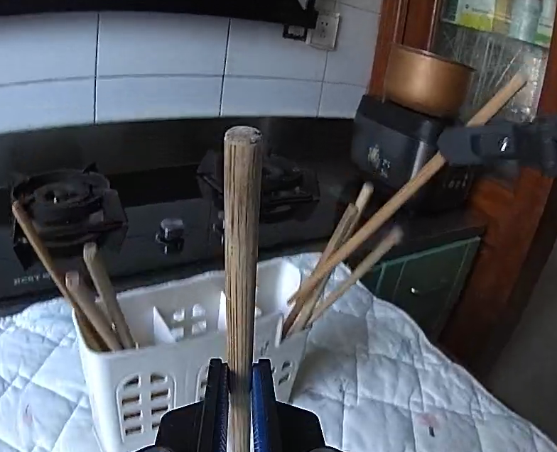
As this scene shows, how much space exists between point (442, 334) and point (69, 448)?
116.1 centimetres

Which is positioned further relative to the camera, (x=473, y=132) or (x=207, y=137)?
(x=207, y=137)

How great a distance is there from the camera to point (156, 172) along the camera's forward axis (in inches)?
40.03

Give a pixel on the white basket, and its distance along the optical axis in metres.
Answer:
[195,371], 0.300 metres

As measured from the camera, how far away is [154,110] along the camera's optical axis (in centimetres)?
101.6

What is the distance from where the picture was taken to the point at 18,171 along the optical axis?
0.854 meters

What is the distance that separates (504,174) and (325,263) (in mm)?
964

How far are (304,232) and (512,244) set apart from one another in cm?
61.2

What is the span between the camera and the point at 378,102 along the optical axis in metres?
1.027

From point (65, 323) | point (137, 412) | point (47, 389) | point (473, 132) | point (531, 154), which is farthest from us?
point (65, 323)

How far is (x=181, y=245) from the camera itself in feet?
2.361

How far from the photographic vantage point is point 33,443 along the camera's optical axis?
1.025ft

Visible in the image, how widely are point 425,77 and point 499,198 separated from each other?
1.258 feet

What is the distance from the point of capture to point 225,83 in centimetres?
108.8

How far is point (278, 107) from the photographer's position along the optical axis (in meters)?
1.212

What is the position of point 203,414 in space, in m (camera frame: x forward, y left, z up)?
(0.092, 0.017, -0.043)

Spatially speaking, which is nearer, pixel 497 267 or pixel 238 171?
pixel 238 171

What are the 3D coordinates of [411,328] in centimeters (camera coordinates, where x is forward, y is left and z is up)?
(55.6, -17.9, -13.3)
